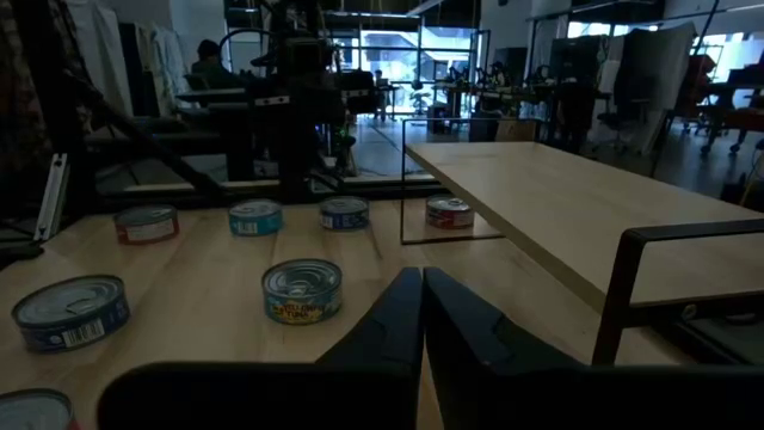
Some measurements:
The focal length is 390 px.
Question: Would at least one of these be false in the camera view: 'the red can at x=32, y=407 is left of the gripper', 'the gripper is right of the red can at x=32, y=407'?
Answer: no

Question: To get the red can at x=32, y=407 out of the picture by the longest sideways route, do I slide it left or right?
Answer: right

